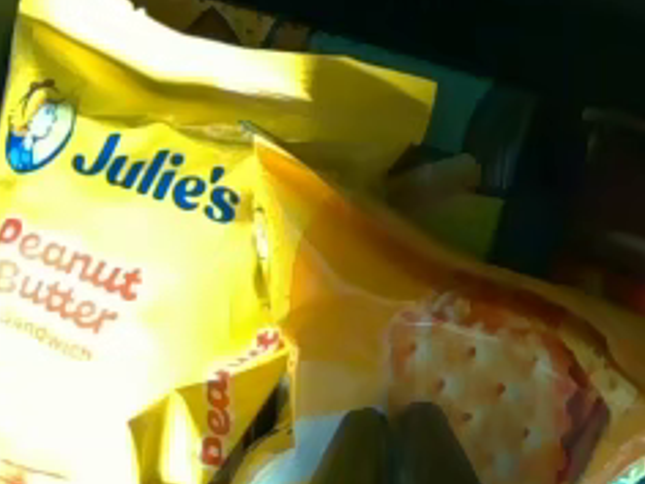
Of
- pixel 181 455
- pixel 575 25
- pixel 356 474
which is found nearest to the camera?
pixel 356 474

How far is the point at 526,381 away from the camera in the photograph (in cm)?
9.7

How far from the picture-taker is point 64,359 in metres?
0.11

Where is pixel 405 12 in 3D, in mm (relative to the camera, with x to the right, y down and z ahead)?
(15, -40, 150)

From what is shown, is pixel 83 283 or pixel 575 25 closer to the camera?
pixel 83 283

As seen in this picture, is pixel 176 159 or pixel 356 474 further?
pixel 176 159

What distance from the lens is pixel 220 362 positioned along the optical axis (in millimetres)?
108

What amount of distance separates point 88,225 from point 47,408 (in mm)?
23

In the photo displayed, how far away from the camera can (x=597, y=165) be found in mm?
119

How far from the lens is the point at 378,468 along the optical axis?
0.269ft

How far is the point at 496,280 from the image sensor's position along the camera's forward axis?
10.0 centimetres

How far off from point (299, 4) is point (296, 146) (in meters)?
0.05

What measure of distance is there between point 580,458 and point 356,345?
2.8cm

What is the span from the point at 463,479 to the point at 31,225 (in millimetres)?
66

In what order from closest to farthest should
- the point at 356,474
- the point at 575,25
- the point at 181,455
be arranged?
1. the point at 356,474
2. the point at 181,455
3. the point at 575,25

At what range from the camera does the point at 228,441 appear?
0.11 metres

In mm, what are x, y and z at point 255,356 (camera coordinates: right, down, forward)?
(-8, 13, 107)

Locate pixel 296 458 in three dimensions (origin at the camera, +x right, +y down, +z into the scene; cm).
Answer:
(-0.3, 2.3, 9.9)

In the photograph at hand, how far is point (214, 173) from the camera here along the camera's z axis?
110mm

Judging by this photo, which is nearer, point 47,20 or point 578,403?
point 578,403

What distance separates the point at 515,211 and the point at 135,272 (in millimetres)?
52

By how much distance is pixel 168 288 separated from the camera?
11.0 centimetres
